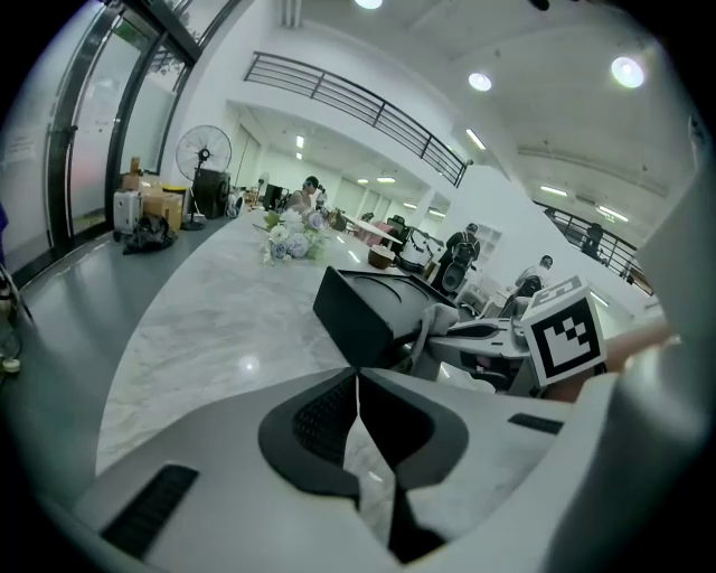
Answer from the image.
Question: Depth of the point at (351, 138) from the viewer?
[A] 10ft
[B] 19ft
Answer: A

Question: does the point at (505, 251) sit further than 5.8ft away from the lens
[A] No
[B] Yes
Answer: B

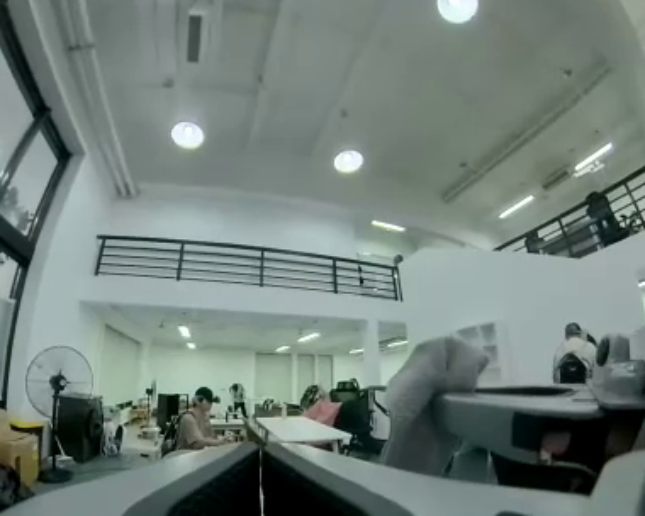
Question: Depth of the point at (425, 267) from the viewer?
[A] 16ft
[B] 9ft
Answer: A

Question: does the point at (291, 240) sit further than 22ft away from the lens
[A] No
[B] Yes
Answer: A

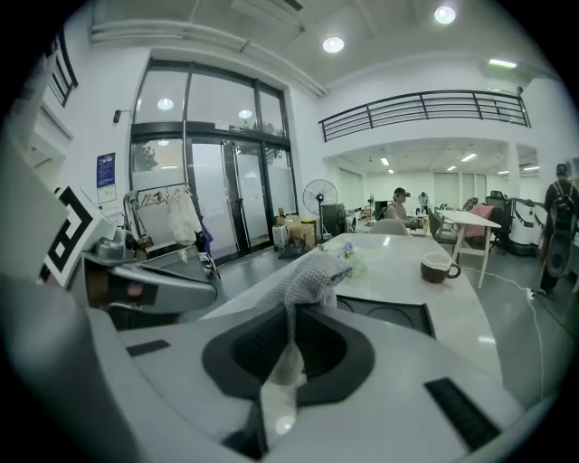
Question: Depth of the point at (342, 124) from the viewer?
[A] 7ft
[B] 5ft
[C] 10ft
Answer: C

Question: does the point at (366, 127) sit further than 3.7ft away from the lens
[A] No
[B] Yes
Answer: B

